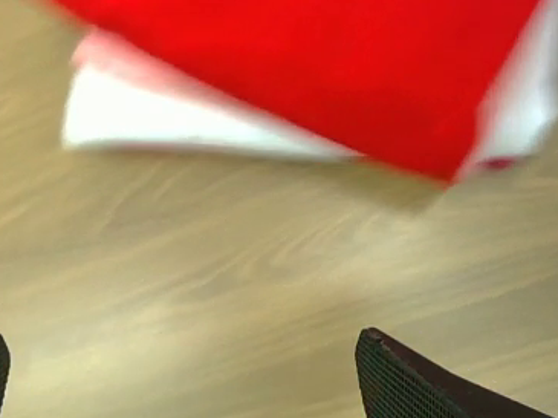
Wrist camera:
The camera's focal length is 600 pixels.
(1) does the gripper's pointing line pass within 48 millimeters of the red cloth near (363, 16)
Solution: No.
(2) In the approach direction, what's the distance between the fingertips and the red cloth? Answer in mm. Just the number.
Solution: 191
